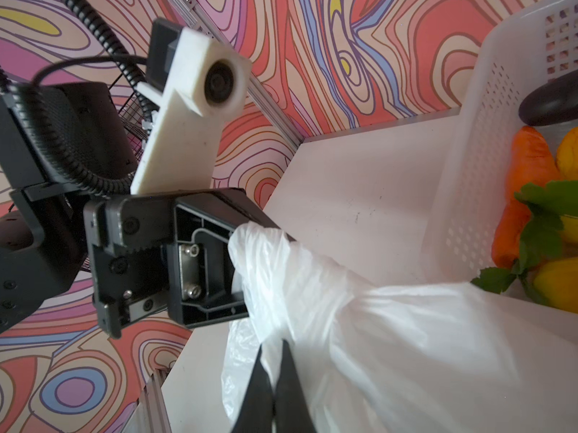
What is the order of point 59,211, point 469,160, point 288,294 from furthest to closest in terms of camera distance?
1. point 469,160
2. point 59,211
3. point 288,294

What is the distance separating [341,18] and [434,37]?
0.159 meters

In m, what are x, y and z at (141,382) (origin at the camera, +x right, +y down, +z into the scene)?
(-0.380, 0.399, 0.599)

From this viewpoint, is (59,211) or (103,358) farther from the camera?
(103,358)

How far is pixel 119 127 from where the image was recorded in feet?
0.543

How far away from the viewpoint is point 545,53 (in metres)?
0.318

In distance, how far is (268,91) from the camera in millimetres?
693

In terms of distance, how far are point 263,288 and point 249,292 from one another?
0.011 meters

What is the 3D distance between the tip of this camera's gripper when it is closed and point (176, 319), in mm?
63

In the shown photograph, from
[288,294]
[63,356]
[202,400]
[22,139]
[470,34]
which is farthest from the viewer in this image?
[63,356]

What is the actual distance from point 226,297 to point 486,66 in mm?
383

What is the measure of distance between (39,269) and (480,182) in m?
0.390

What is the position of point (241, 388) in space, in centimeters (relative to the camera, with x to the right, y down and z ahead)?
(-2.0, 6.8, 10.2)

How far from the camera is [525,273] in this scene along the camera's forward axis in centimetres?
22.9

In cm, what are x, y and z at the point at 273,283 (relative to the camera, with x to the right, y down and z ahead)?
(-0.6, 2.4, 9.3)

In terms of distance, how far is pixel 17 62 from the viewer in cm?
41.0

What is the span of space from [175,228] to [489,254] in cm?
30.5

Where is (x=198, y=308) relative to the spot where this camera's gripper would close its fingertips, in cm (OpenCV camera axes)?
(-4.1, -0.5, 3.1)

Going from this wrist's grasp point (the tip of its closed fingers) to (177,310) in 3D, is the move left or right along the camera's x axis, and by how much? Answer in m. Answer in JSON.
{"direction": "left", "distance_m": 0.052}

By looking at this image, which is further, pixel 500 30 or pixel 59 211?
pixel 500 30

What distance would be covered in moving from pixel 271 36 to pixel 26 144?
21.54 inches

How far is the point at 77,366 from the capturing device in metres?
0.517

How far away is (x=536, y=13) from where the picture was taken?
11.85 inches

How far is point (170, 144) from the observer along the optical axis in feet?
0.413

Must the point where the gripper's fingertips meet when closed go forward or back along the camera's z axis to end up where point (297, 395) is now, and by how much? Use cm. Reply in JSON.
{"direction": "back", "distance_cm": 3.0}

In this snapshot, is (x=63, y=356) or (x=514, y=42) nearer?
(x=514, y=42)

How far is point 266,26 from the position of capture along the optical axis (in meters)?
0.532
